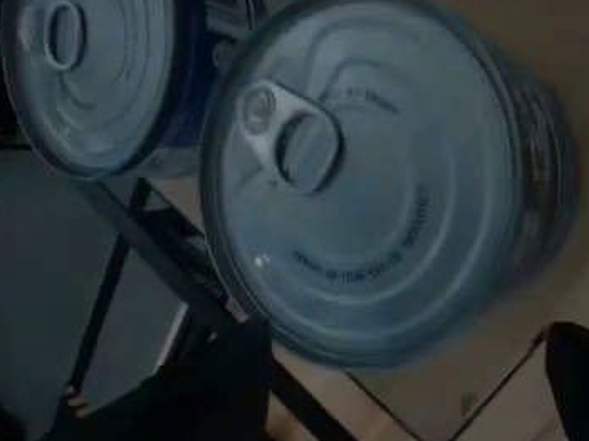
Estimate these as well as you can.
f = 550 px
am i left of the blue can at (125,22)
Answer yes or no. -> no
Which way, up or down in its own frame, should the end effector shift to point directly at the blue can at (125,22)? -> Move up.
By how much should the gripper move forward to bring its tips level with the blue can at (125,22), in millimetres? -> It's 62 mm.
